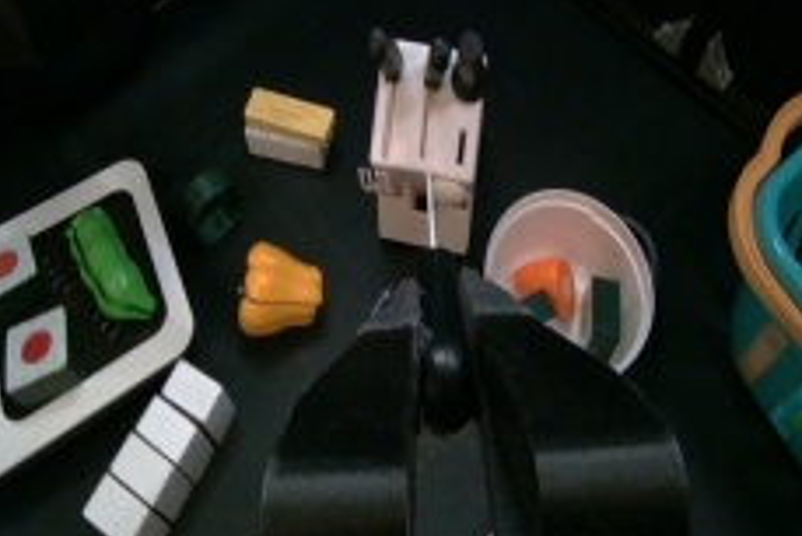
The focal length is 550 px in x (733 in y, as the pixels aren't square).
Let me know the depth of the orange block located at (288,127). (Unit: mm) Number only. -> 456
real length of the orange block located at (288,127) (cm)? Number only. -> 7.8
